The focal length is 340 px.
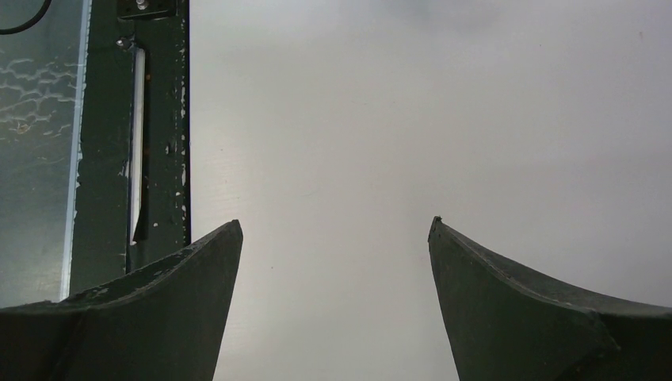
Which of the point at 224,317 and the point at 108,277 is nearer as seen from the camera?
the point at 224,317

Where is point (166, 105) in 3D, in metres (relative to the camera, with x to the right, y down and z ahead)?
(-0.198, -0.098, 0.391)

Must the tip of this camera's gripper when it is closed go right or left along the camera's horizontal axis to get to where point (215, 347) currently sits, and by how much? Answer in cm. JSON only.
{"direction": "left", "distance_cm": 4.1}

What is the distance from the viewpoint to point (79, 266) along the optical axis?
0.34 meters

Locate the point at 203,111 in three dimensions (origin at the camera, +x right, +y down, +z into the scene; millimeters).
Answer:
(-154, -90, 388)

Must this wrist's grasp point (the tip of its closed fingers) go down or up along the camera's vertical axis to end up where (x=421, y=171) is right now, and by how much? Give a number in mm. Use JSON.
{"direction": "up", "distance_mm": 37}

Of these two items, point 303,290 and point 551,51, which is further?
point 551,51

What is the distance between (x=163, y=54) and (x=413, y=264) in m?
0.38

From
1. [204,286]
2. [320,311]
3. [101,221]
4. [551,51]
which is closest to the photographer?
[204,286]

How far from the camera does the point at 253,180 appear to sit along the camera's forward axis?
0.36 metres

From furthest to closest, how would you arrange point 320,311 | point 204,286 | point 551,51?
point 551,51
point 320,311
point 204,286

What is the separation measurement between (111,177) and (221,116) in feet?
0.44

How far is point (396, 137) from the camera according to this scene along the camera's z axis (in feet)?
1.21

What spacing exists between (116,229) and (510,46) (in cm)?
47.7

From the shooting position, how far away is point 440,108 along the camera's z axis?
37.4cm

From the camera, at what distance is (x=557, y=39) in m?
0.39

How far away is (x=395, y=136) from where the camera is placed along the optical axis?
369 mm

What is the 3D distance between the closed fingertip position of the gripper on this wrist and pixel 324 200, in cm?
20.6

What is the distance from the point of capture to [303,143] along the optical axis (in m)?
0.37

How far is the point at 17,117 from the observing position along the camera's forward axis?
0.39m

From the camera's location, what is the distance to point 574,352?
2.32 inches

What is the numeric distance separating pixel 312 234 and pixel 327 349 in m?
0.11

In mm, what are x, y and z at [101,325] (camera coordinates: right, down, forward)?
(-42, 24, 60)

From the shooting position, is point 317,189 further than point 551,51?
No

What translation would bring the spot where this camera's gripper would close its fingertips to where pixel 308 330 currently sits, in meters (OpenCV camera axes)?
(-0.027, 0.116, 0.175)

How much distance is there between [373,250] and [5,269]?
380 mm

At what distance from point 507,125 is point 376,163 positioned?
148mm
